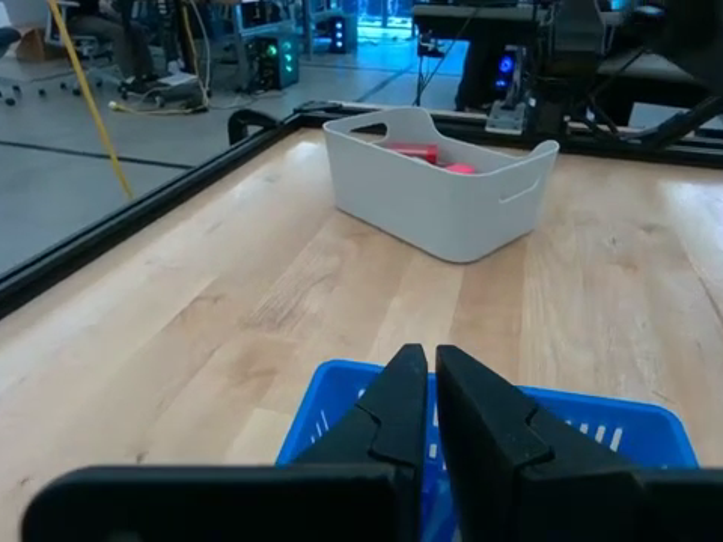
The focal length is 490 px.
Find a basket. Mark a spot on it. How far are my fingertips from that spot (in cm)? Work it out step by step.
Where the fingertips would meet: at (427, 361), depth ≈ 11.0 cm
Basket: at (457, 213), depth ≈ 38.4 cm
Ahead = object depth - fingertip depth = 38.4 - 11.0 = 27.4 cm
Right of the fingertips ≈ 4.9 cm
Down from the fingertips ≈ -6.8 cm
Straight-line distance = sqrt(ahead^2 + right^2 + down^2) = sqrt(27.4^2 + 4.9^2 + (-6.8)^2) = 28.7 cm
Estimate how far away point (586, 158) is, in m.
0.658
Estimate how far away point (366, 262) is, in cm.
41.5
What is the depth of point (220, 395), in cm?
28.4
